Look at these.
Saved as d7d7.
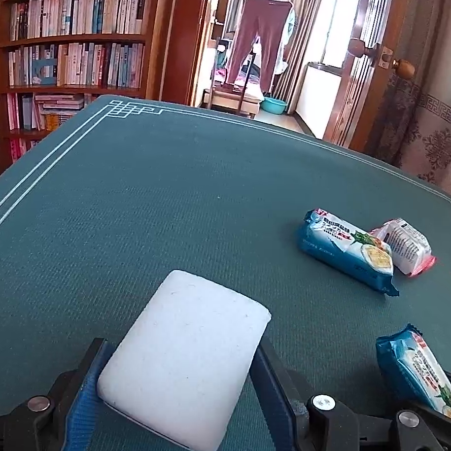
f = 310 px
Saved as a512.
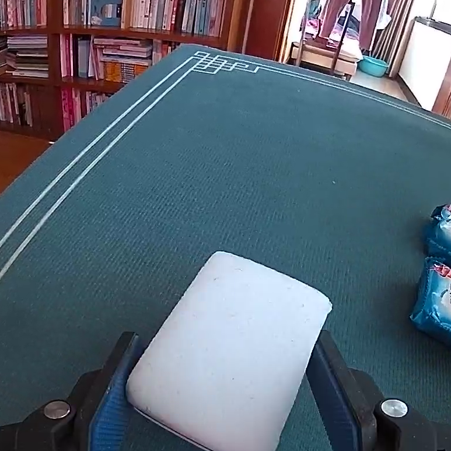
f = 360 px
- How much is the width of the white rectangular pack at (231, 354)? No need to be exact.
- 4 centimetres
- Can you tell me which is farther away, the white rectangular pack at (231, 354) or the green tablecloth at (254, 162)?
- the green tablecloth
